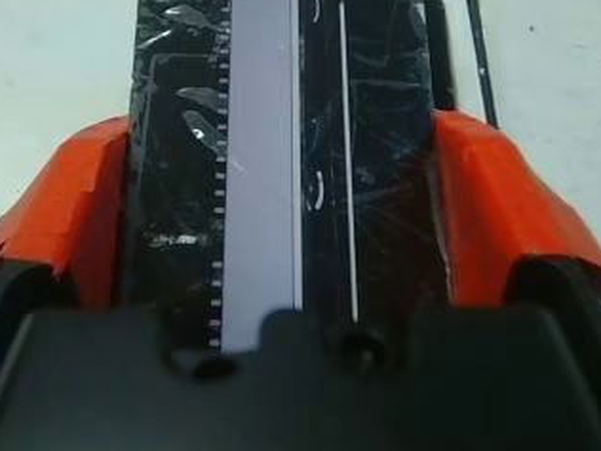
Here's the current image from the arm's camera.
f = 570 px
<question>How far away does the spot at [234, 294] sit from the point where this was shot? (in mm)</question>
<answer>The z-distance from the camera to the spot at [234, 294] is 102 millimetres.</answer>
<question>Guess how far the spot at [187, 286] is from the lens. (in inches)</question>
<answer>The spot at [187, 286] is at a depth of 4.0 inches.</answer>
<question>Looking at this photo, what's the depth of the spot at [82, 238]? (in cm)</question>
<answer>Relative to the camera, the spot at [82, 238] sits at a depth of 8.8 centimetres.</answer>
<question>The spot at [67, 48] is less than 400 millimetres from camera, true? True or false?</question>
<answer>true</answer>
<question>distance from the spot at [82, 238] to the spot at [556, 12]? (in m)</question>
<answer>Taking depth into account, the spot at [82, 238] and the spot at [556, 12] are 0.218 metres apart.</answer>
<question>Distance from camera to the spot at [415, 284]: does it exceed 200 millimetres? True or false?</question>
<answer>false</answer>
